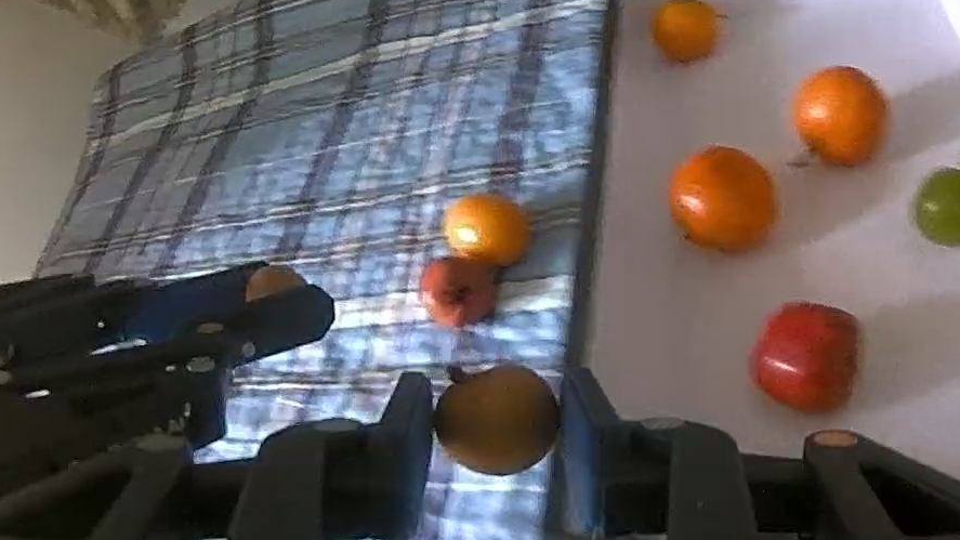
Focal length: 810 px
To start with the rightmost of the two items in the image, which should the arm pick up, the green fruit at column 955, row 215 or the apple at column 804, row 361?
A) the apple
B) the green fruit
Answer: B
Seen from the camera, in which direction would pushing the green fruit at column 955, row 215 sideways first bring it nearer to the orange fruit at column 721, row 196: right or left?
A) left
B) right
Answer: A
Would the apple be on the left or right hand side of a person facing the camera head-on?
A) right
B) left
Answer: B
